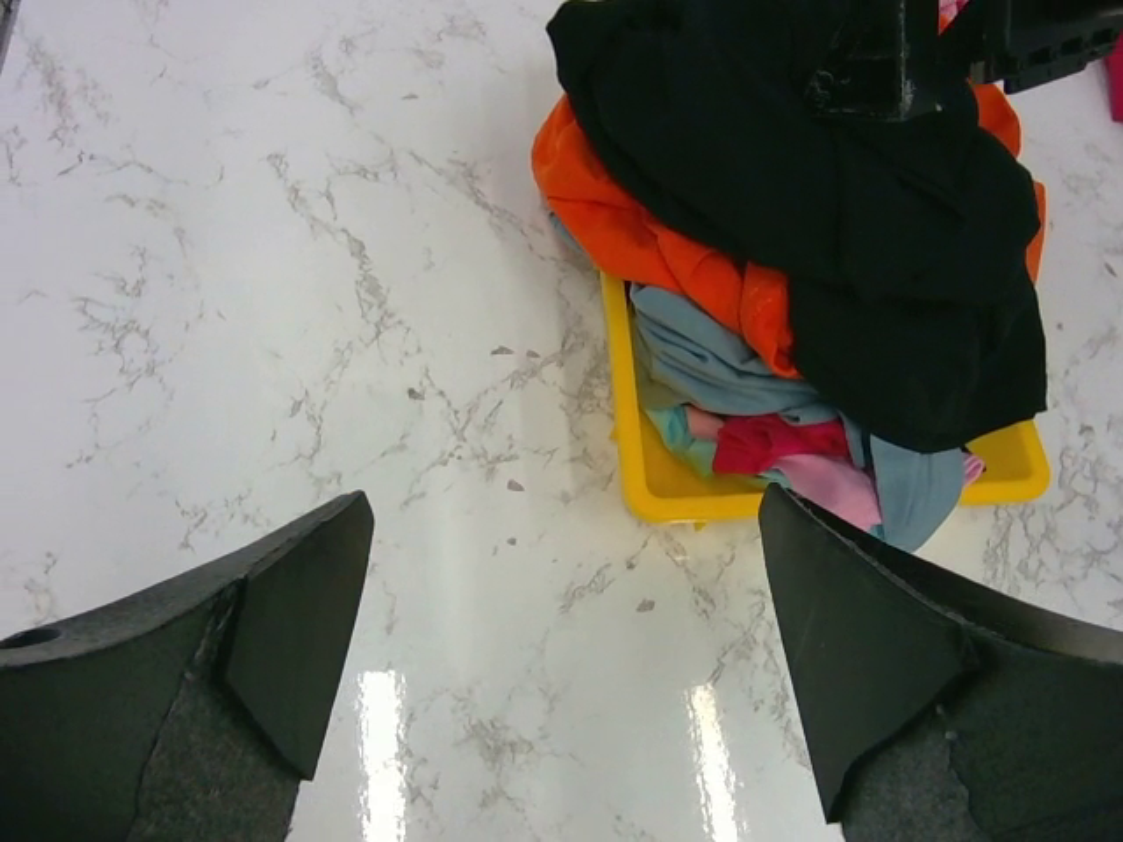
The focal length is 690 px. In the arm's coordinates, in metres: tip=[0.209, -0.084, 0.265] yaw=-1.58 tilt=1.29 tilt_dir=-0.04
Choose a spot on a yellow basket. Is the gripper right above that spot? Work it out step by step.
Yellow basket: at (650, 499)
Where the gripper would land: (518, 642)
Offset right in the picture ≈ 0.064 m
Offset up in the picture ≈ 0.066 m
Picture right, in the arm's axes = (cos(yaw), sin(yaw)) = (cos(-1.58), sin(-1.58)) = (-0.009, -1.000)
Picture up, in the arm's axes = (-sin(yaw), cos(yaw)) = (1.000, -0.009)
Move = offset right · picture right + offset up · picture up = 0.064 · (-0.009, -1.000) + 0.066 · (1.000, -0.009) = (0.065, -0.065) m
Goal = tip + move = (0.209, -0.084) + (0.065, -0.065) = (0.274, -0.149) m
Length of the move = √(0.065² + (-0.065)²) = 0.092 m
Lined up (within 0.02 m)? 0.092 ≥ 0.02, so no
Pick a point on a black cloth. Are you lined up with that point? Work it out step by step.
Black cloth: at (899, 227)
Where the gripper would land: (518, 642)
Offset right in the picture ≈ 0.167 m
Offset up in the picture ≈ 0.171 m
Picture right, in the arm's axes = (cos(yaw), sin(yaw)) = (cos(-1.58), sin(-1.58)) = (-0.009, -1.000)
Picture up, in the arm's axes = (-sin(yaw), cos(yaw)) = (1.000, -0.009)
Move = offset right · picture right + offset up · picture up = 0.167 · (-0.009, -1.000) + 0.171 · (1.000, -0.009) = (0.169, -0.169) m
Goal = tip + move = (0.209, -0.084) + (0.169, -0.169) = (0.378, -0.253) m
Length of the move = √(0.169² + (-0.169)²) = 0.239 m
Lined up (within 0.02 m)? 0.239 ≥ 0.02, so no
